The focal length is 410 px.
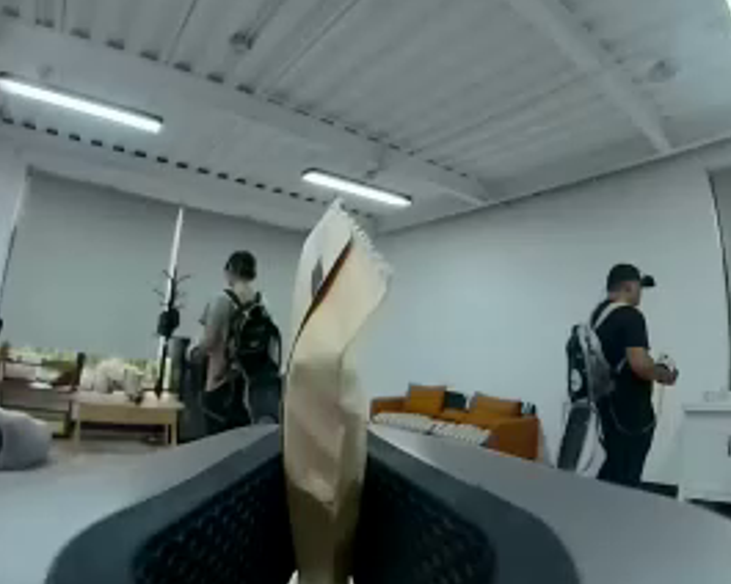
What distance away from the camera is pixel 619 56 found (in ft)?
7.057

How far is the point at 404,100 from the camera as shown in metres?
2.814

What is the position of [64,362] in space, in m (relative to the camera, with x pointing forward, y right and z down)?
(3.571, -2.952, 0.804)

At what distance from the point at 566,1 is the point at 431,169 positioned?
7.215ft

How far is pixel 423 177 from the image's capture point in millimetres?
3851

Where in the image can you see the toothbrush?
(332, 334)

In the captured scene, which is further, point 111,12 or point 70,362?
point 70,362

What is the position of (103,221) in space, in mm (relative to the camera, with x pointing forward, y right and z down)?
(3865, -2782, -676)

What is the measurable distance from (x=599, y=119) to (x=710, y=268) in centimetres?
149.0

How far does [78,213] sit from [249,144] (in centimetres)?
201.7

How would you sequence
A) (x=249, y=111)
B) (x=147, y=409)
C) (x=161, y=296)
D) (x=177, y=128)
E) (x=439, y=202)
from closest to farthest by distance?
(x=249, y=111) → (x=177, y=128) → (x=147, y=409) → (x=161, y=296) → (x=439, y=202)

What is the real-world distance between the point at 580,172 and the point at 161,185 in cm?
431.1

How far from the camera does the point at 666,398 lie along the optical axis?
3043 mm

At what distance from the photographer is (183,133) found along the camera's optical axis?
11.095 ft

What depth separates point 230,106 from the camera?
2.650 m

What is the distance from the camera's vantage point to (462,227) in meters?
4.873

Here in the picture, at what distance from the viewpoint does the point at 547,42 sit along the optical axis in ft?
6.904

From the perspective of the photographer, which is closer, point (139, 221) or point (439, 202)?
point (139, 221)
